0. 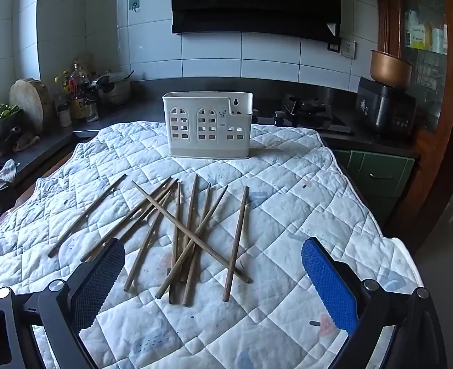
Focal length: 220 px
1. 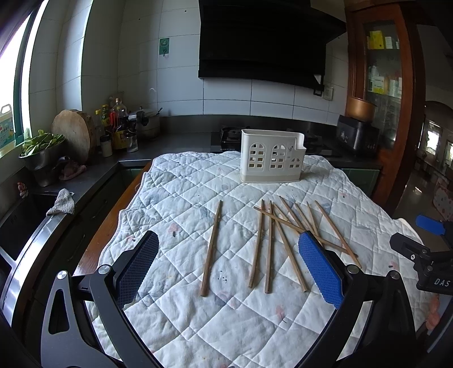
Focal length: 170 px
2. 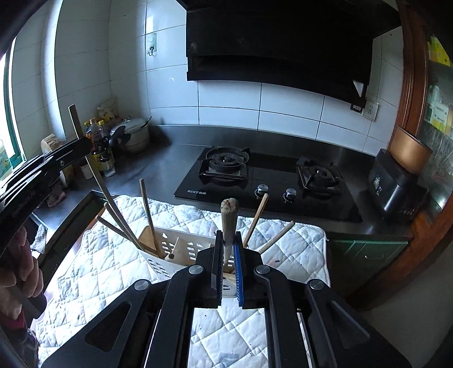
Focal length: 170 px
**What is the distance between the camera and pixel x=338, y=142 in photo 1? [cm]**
100.8 centimeters.

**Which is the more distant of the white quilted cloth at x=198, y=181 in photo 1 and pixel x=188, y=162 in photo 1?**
Pixel x=188, y=162 in photo 1.

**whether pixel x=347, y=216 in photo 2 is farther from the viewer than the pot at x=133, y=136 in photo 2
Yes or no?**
No.

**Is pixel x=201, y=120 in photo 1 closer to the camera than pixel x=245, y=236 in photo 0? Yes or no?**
No.

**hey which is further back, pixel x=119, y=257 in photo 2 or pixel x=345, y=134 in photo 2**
Pixel x=345, y=134 in photo 2.

